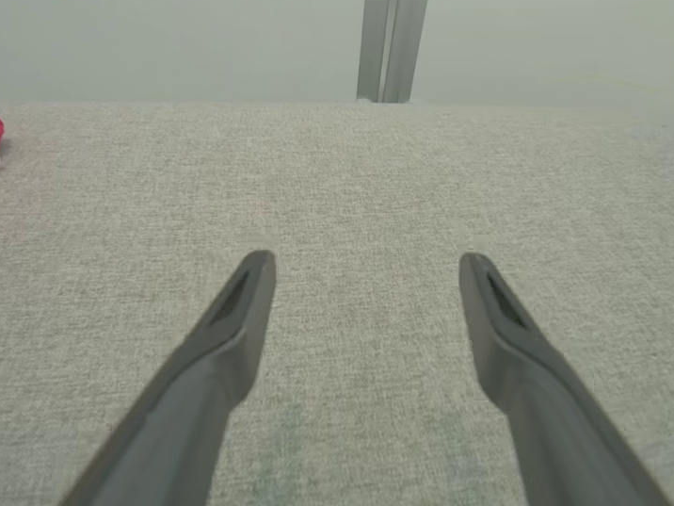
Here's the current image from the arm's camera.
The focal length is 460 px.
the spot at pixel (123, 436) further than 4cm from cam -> Yes.
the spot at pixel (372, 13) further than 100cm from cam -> No.
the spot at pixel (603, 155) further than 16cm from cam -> Yes.
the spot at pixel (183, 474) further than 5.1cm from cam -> Yes.
